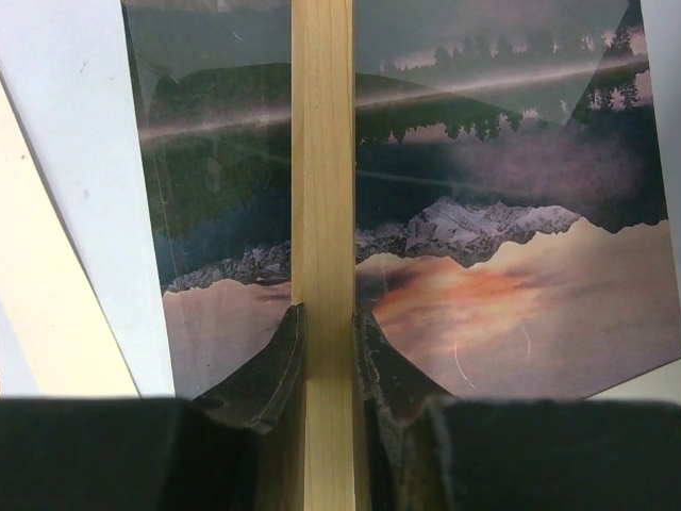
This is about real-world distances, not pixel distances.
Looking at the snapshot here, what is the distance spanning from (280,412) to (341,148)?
0.315 ft

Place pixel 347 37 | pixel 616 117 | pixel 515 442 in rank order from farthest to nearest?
pixel 616 117, pixel 347 37, pixel 515 442

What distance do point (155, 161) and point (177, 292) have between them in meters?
0.05

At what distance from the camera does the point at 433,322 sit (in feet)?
0.59

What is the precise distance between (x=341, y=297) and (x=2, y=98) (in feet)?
0.53

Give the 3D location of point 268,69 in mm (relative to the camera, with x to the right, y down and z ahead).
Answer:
(-28, -73, 181)

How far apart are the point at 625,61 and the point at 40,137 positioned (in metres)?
0.23

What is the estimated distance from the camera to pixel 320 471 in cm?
14.0

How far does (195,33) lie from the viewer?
0.595 ft

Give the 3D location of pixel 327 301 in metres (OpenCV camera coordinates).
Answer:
(-0.004, 0.014, 0.142)

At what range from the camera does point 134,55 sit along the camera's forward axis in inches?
7.17

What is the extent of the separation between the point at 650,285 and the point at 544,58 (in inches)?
3.83

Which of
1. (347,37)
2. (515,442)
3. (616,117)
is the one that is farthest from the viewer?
(616,117)

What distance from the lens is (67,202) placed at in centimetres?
18.3

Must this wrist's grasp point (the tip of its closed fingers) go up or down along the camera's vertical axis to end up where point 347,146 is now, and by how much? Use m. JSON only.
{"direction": "up", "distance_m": 0.054}

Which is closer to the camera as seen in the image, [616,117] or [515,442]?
[515,442]

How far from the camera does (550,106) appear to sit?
7.03 inches

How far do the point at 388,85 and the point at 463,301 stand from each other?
0.09m

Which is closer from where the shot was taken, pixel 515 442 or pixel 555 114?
pixel 515 442

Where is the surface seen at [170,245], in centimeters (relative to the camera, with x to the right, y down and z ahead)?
(-6.8, -0.4, 18.2)

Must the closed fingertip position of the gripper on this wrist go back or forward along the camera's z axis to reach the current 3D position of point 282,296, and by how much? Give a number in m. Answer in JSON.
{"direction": "forward", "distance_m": 0.032}

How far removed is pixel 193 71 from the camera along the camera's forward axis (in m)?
0.18

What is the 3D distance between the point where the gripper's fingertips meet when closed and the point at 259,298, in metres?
0.04

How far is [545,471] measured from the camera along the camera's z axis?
30 mm

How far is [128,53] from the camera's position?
182 mm

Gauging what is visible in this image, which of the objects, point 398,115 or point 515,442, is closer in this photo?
point 515,442

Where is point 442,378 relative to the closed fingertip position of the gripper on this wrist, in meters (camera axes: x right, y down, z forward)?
(0.043, 0.028, 0.031)
